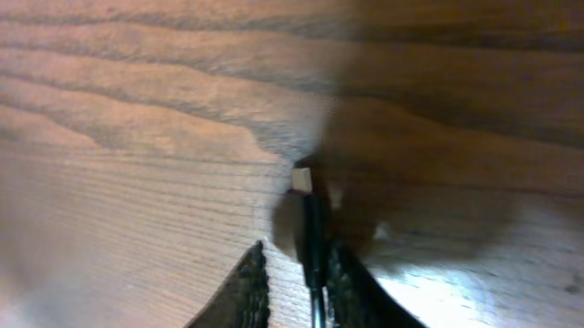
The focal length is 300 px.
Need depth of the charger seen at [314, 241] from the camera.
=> 8.9 centimeters
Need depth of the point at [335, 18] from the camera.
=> 7.0 centimeters
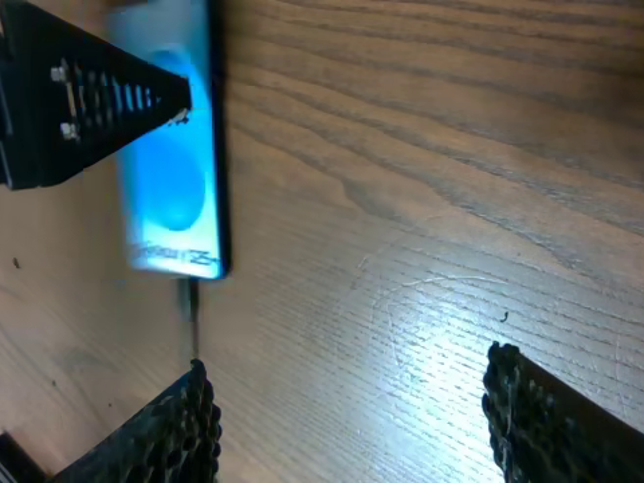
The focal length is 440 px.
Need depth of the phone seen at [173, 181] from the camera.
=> 25.4 centimeters
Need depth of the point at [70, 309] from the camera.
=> 37.8 centimeters
